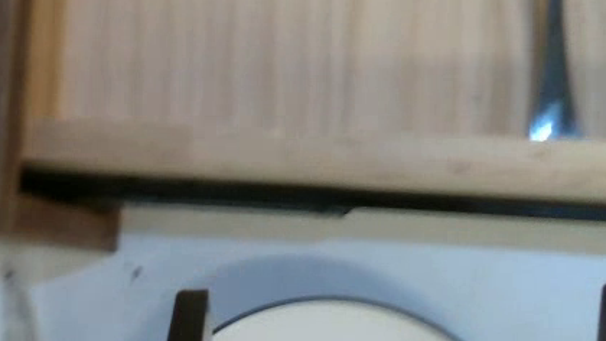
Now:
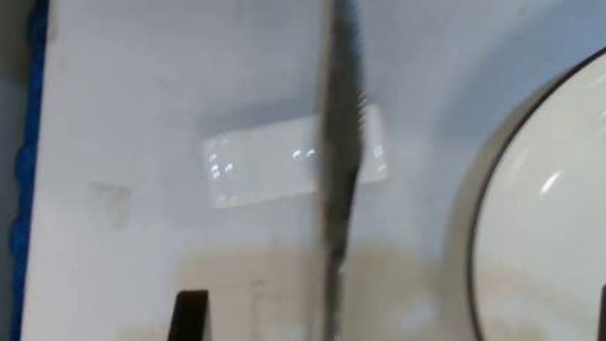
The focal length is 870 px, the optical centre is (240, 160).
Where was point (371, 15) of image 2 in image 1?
[50, 301]
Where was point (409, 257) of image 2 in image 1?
out of view
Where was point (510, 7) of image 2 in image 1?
[155, 293]
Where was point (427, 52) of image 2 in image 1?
[95, 332]
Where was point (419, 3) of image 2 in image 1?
[87, 291]
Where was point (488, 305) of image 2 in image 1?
out of view
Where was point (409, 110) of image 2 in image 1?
out of view
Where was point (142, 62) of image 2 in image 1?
out of view
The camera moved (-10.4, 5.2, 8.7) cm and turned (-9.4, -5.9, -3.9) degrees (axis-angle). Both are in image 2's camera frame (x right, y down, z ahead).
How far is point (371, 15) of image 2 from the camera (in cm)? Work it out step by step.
In image 1: (50, 301)
Lens distortion: small
With the camera's turn undone = (50, 301) rotated by (9.4, 5.9, 3.9) degrees = (140, 146)
Shift in x = 140 - 371 = -231 px
Pixels from centre = 140 - 240 = -100 px
Depth = (focal length * move right - pixels from centre * move ahead) / shift = (870 * (-10.4) - (-100) * 8.7) / (-231) = (-9048 - (-870)) / (-231) = -8178 / (-231) = 35.4 cm
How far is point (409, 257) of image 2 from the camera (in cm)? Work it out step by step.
In image 1: out of view, so can't triangulate
Depth by eye ≈ 34.7 cm
